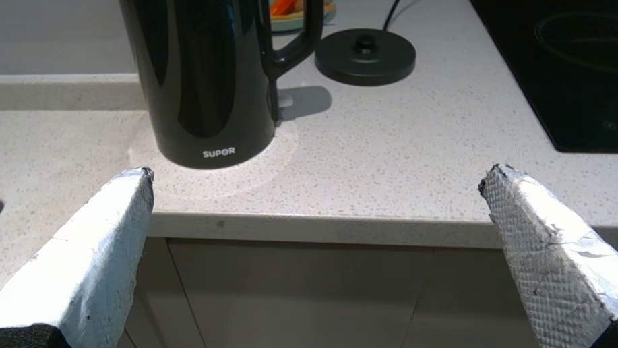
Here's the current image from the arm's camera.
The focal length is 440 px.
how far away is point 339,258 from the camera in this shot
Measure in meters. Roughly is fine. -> 0.48 m.
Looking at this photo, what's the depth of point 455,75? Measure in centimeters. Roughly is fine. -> 62 cm.
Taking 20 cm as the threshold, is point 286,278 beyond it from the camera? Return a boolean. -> True
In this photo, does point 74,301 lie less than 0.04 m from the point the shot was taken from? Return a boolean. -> False
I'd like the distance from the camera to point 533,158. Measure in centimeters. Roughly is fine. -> 49 cm.
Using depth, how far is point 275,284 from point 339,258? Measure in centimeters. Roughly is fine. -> 9 cm.
